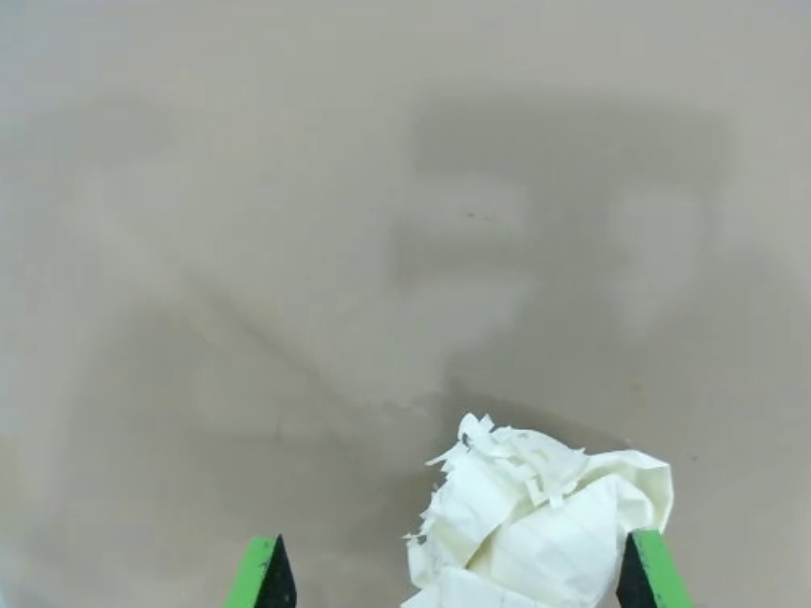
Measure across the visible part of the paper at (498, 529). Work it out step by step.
Physical size ≈ 4.6 cm
Edges: (426, 508), (617, 566)
Apparent size = √((617 − 426)² + (566 − 508)²) = 200 px
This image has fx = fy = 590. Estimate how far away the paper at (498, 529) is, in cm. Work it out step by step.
Distance from the camera = focal length × physical size / apparent size = 590 × 4.6 / 200 = 13.6 cm
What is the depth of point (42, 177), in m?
0.148
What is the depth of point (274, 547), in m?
0.126
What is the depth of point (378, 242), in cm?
14.4
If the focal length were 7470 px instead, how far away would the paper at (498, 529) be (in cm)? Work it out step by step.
Distance from the camera = focal length × physical size / apparent size = 7470 × 4.6 / 200 = 171.8 cm
